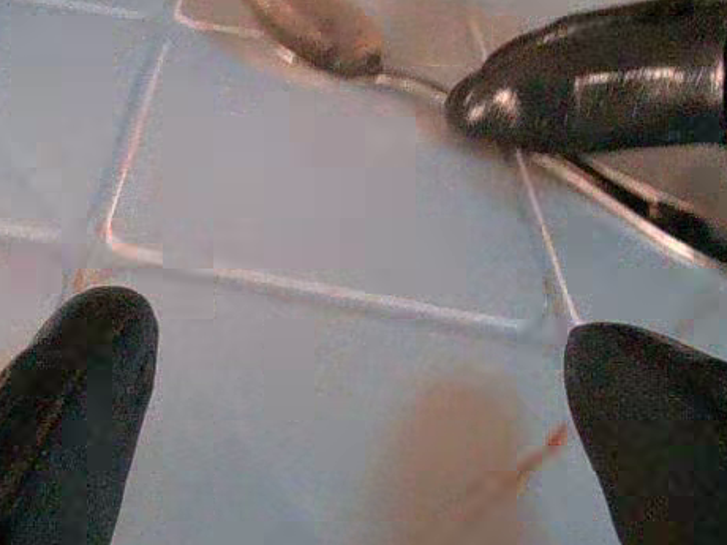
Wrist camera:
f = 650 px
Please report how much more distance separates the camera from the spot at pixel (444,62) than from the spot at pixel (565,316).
6.9 cm.

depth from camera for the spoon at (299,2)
20.3 cm.

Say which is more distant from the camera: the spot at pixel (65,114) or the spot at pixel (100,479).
The spot at pixel (65,114).

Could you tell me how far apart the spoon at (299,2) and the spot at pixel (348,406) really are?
13.6 cm.

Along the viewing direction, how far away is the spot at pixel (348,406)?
12.8 cm.

